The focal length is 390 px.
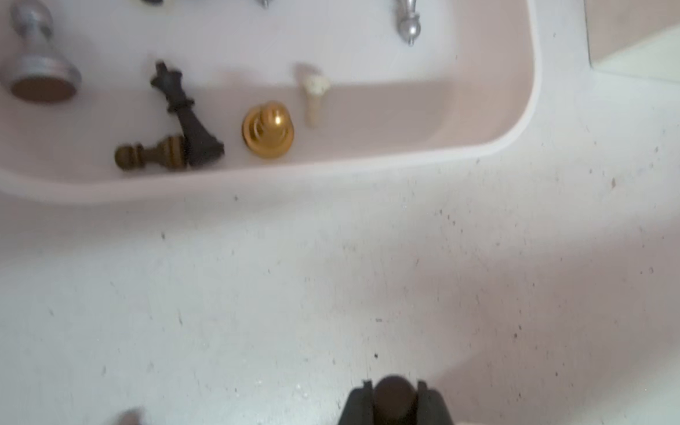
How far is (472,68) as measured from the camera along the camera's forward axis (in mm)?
239

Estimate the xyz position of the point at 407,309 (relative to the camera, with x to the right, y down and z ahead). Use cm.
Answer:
(4.2, 5.3, 23.0)

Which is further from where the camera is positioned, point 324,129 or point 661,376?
point 661,376

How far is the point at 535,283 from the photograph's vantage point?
0.258 meters

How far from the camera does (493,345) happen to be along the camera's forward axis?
24.6cm

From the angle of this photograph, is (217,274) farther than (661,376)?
No

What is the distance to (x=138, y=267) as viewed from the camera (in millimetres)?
194

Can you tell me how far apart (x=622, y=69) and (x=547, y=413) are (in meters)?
0.255

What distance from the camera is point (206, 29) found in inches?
8.04

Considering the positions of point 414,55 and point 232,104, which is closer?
point 232,104

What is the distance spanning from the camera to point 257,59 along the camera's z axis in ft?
0.691

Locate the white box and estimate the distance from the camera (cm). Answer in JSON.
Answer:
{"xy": [344, 30], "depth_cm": 22.4}

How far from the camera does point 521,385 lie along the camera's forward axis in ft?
0.823

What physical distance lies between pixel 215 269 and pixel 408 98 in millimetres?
141

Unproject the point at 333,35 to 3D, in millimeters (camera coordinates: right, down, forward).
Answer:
(-3, -96, 222)

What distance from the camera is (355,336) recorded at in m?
0.221

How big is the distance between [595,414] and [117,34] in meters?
0.369

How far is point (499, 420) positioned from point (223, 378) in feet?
0.560
